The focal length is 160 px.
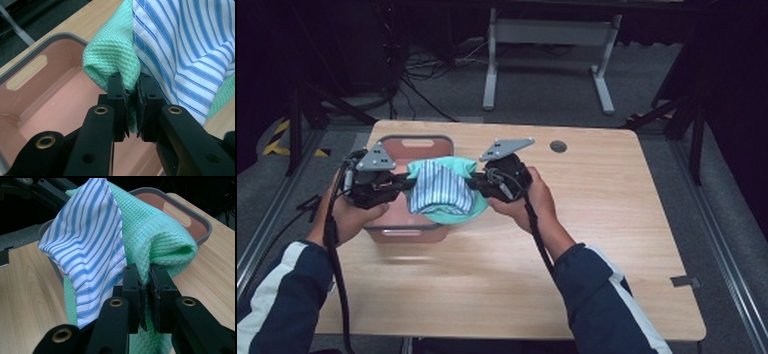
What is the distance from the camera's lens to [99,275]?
125mm

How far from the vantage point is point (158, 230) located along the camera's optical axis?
0.349 feet

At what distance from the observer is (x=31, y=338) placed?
265mm

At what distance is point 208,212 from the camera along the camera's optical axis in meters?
1.453

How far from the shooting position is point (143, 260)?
100mm

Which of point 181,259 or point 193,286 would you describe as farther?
point 193,286

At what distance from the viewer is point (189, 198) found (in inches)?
58.78

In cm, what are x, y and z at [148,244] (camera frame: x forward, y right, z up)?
(10.2, 2.0, 1.4)

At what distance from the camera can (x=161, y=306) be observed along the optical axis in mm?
75

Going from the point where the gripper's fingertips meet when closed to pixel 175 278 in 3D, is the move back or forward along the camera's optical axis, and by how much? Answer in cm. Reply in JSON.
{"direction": "forward", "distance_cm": 20.3}

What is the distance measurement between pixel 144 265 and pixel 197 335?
0.055 m

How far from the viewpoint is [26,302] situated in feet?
0.997

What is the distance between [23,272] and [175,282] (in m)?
0.314

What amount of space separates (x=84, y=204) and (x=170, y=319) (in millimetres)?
105

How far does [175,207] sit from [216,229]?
0.496ft

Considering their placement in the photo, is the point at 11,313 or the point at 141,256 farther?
the point at 11,313

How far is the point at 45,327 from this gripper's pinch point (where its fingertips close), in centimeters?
23.2

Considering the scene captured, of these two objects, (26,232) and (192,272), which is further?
(26,232)

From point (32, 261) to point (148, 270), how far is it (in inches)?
13.17

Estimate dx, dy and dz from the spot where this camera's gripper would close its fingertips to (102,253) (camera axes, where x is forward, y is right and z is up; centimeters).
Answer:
(1.7, -2.9, 1.7)

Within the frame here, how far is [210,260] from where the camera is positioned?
33.5 centimetres

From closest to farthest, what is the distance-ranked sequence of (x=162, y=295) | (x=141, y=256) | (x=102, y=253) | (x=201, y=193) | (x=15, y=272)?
1. (x=162, y=295)
2. (x=141, y=256)
3. (x=102, y=253)
4. (x=15, y=272)
5. (x=201, y=193)

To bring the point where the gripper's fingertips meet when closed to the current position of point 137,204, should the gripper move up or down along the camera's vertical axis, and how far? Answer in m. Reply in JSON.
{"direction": "up", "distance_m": 0.058}

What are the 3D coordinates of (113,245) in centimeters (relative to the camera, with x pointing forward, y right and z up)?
(11.8, -0.3, 1.5)

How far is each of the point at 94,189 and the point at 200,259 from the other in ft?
0.973

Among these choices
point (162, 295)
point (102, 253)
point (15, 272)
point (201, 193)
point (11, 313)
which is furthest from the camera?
point (201, 193)

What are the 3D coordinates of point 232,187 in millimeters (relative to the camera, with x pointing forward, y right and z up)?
(1282, 982, 676)
